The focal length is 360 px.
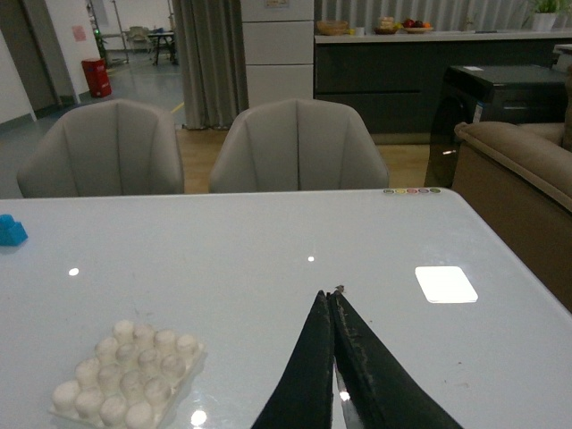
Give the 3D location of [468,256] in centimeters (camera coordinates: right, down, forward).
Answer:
(33.0, 6.9, 64.2)

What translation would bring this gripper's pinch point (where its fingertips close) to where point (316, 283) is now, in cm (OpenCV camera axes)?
(4.2, 8.5, 49.1)

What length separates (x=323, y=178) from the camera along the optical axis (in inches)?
39.55

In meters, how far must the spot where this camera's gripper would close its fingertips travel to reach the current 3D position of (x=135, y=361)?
0.405

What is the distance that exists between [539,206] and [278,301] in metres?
1.073

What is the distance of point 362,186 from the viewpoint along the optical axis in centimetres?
95.6

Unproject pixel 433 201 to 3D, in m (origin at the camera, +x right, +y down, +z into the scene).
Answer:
(0.340, -0.040, 0.825)

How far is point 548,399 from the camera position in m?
0.408

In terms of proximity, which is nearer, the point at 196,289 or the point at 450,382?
the point at 450,382

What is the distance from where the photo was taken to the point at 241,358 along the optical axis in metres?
0.460

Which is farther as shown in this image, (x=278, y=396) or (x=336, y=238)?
(x=336, y=238)

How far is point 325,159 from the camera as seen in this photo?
99.3 centimetres

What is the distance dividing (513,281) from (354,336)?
2.055 ft

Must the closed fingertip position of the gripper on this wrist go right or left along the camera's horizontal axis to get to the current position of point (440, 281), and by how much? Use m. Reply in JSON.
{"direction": "right", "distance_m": 0.247}

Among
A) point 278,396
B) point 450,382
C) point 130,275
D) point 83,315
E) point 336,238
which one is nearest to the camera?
point 278,396

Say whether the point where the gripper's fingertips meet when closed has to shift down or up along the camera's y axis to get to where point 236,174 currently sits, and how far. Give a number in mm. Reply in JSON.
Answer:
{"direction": "up", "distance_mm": 140}

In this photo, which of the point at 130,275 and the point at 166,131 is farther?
the point at 166,131

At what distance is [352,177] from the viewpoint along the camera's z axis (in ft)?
3.186

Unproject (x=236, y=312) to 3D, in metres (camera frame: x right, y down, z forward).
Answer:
(-0.076, 0.141, 0.535)

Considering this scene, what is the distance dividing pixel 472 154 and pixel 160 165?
134.9 cm

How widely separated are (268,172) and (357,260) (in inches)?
17.89

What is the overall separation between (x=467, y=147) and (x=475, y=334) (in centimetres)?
137.1

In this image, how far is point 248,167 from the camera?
3.220ft

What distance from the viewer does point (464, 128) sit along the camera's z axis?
5.364 feet

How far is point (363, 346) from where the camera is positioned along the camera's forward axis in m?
0.076

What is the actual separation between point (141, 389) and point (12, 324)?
0.899 feet

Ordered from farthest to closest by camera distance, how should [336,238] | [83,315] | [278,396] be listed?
[336,238] > [83,315] > [278,396]
